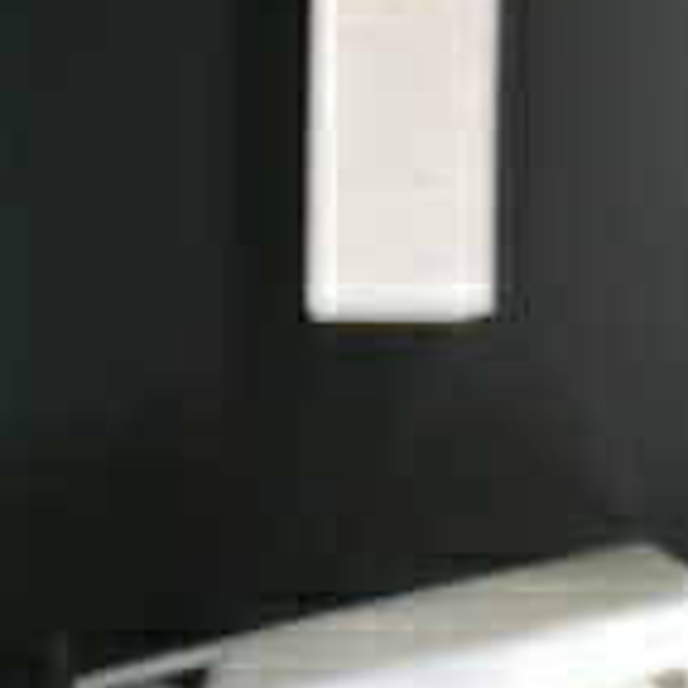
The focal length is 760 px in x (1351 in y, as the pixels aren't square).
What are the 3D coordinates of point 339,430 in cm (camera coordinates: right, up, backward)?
(-0.1, -1.0, -15.4)

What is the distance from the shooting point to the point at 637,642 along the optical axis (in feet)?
0.417

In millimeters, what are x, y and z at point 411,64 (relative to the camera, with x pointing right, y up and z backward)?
(11, 26, -124)

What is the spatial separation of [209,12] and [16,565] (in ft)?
0.238

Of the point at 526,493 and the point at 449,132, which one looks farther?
the point at 526,493

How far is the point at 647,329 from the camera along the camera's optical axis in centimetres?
15.6

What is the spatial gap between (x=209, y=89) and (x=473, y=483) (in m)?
0.070

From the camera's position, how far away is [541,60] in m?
0.156

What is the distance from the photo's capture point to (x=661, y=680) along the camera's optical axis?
0.423 ft

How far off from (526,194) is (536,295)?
0.012 metres

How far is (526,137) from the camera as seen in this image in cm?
15.5

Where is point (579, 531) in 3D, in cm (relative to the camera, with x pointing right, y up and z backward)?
(4.8, -2.1, -15.5)

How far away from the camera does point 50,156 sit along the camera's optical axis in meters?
0.152

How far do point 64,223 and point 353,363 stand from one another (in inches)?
2.36

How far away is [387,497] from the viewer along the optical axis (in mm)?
154

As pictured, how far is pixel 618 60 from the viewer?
0.156m

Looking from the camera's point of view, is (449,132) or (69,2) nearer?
(449,132)

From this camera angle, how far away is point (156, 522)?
152 mm

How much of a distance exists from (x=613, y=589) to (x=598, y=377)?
0.084 ft

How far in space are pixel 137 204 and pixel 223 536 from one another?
0.136 feet

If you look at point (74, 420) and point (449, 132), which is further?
point (74, 420)
